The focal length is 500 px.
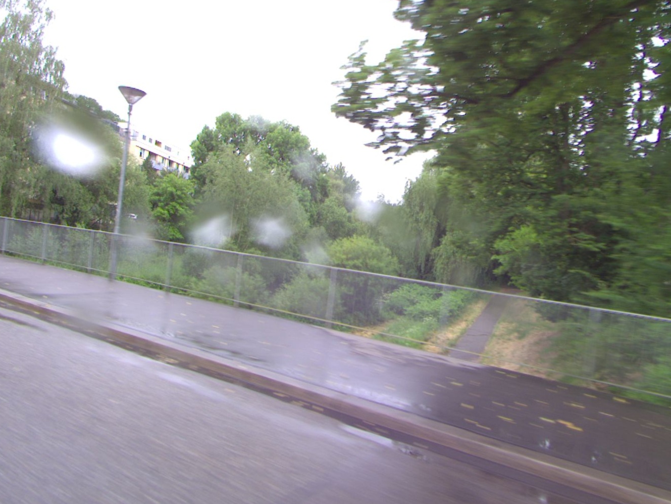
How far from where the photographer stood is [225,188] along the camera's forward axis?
52685mm

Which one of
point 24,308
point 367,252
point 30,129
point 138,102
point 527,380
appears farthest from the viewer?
point 30,129

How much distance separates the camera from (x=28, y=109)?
37595mm

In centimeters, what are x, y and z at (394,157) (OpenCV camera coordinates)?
(111, -170, 938)

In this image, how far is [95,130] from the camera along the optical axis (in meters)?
51.2

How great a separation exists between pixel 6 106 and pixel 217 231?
2204cm

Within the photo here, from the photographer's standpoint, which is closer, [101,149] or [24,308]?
[24,308]

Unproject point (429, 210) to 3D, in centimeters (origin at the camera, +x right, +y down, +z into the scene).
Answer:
(1012, -435, 5355)

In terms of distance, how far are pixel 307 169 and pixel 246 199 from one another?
32.5m

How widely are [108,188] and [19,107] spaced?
1237cm

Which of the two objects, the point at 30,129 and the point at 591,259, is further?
the point at 30,129

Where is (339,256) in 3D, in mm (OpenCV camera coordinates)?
(231, 267, 33807)

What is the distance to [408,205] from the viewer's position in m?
55.7

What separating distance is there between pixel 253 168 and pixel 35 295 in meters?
41.8

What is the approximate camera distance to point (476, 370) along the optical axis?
23.6 meters

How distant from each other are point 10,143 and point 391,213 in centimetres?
3626

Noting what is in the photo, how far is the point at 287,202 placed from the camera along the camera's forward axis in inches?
1873

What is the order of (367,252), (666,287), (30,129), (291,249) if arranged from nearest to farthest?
(666,287), (367,252), (30,129), (291,249)

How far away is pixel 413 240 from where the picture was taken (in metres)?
54.4

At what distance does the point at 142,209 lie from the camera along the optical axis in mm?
52910

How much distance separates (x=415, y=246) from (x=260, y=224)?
17287mm

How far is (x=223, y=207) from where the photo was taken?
5096 cm

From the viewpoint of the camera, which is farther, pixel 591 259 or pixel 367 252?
pixel 367 252
